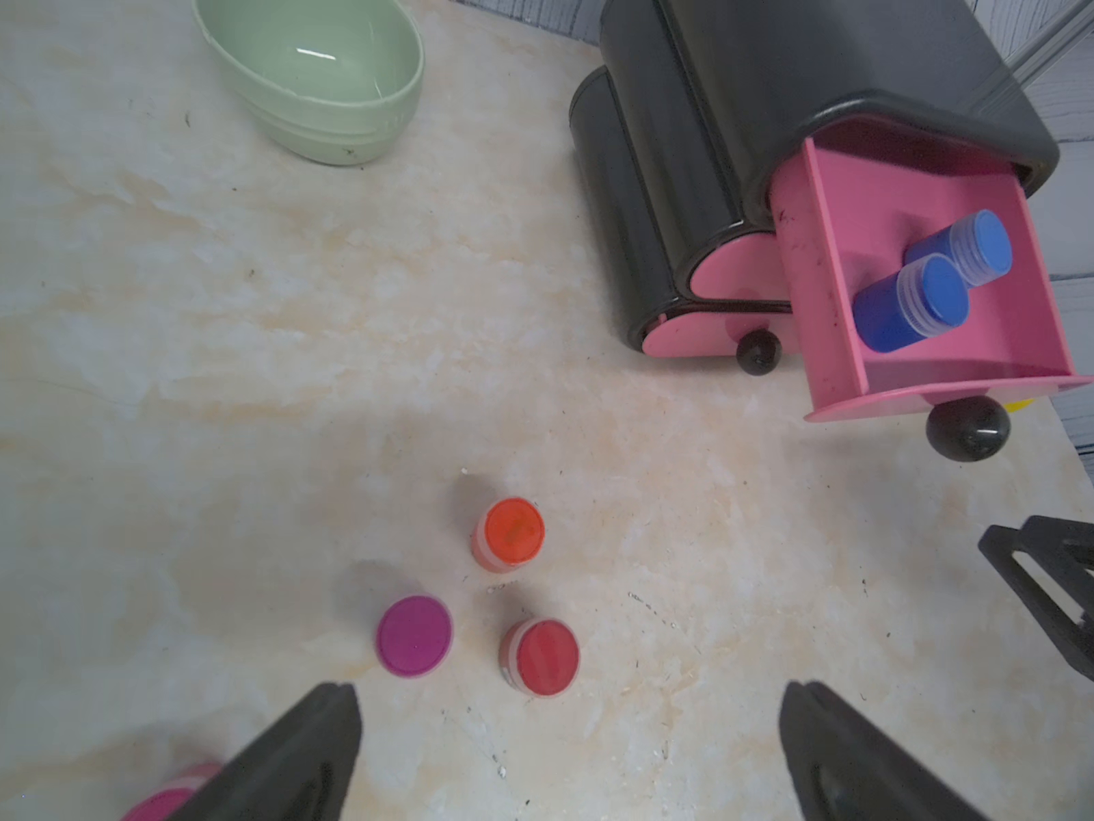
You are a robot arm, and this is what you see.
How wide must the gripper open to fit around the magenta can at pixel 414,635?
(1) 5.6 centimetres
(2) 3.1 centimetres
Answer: 2
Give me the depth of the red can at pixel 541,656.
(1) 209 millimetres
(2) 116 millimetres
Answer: 1
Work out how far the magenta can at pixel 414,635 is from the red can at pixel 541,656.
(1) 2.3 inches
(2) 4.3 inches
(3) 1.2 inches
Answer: 1
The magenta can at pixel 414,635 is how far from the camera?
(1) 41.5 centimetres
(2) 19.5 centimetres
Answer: 2
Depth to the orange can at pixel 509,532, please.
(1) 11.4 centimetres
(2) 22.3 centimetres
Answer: 2
